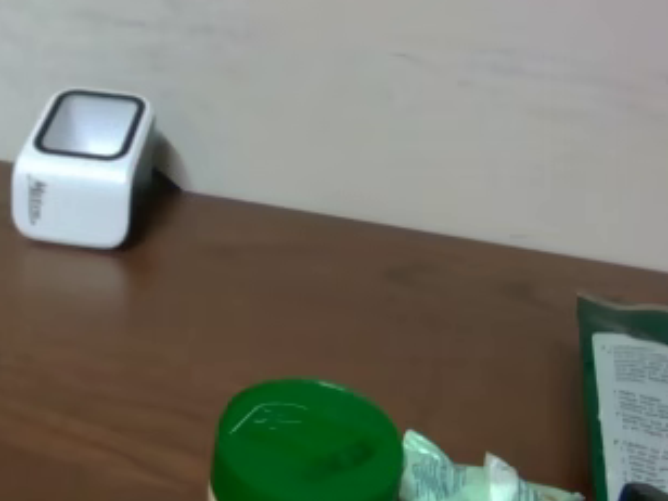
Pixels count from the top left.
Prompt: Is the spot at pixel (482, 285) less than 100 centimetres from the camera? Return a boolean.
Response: True

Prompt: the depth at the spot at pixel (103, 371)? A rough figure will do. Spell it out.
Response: Thirty-eight centimetres.

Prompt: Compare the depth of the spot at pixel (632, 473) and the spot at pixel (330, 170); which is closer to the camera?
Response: The spot at pixel (632, 473).

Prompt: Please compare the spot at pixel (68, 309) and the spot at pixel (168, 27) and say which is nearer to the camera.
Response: The spot at pixel (68, 309).

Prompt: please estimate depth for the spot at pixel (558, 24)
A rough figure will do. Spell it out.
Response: Fifty-four centimetres.

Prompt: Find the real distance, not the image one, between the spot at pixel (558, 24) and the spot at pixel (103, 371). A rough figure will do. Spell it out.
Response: Forty centimetres.

